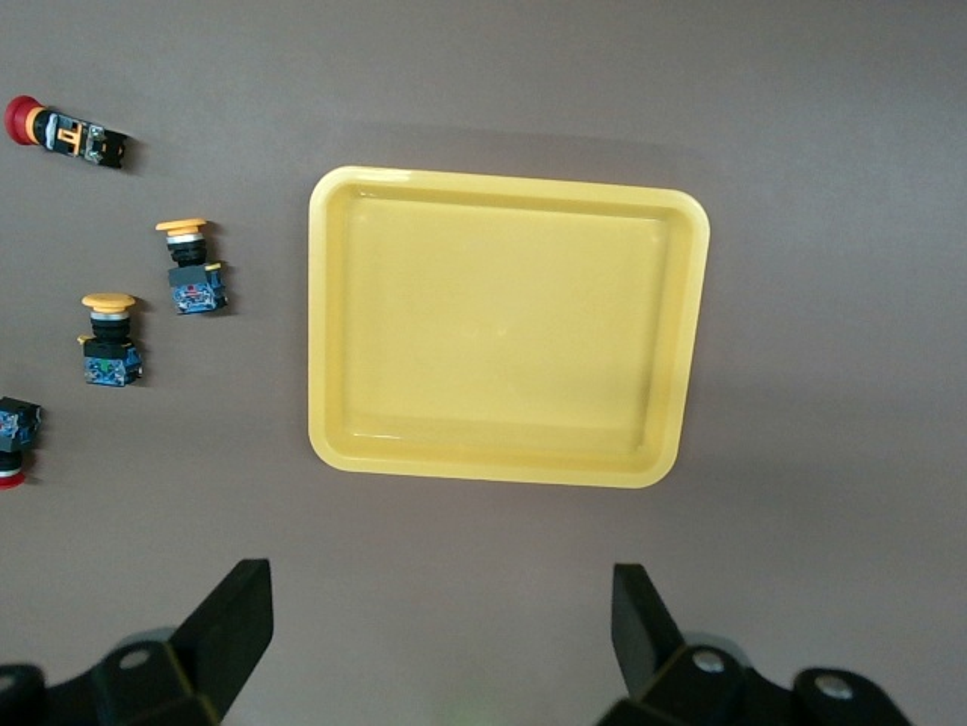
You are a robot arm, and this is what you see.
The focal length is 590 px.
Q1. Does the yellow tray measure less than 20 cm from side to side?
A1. nope

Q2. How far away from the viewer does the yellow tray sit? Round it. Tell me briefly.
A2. Close to 53 cm.

